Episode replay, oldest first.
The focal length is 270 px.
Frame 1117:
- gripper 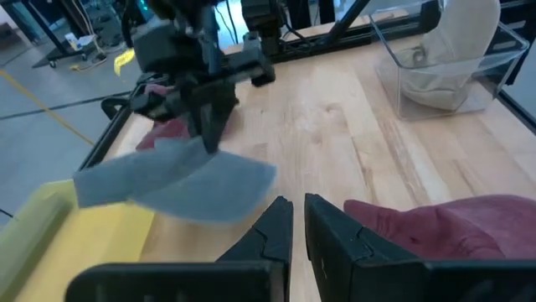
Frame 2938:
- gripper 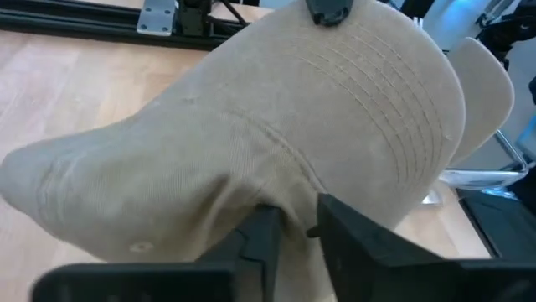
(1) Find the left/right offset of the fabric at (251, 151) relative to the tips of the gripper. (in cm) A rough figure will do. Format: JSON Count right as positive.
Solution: {"right_cm": -2}
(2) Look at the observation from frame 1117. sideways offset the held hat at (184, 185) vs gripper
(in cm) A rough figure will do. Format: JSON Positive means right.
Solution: {"right_cm": -10}
